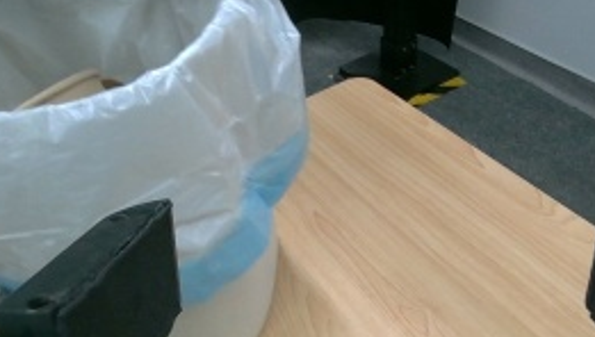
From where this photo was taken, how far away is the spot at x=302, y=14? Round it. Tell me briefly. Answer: Its depth is about 6 feet.
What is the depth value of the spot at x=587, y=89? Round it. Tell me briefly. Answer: The depth is 5 feet.
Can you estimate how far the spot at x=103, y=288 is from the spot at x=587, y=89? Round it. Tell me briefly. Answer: roughly 5 feet
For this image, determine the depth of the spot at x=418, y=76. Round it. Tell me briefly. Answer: It's 5 feet away.
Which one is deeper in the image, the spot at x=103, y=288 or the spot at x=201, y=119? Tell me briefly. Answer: The spot at x=201, y=119 lies farther out.
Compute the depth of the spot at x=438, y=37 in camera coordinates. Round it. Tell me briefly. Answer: Around 5 feet.
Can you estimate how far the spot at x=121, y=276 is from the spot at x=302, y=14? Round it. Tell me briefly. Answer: Roughly 6 feet in a straight line.
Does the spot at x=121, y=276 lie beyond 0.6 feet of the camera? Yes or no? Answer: no
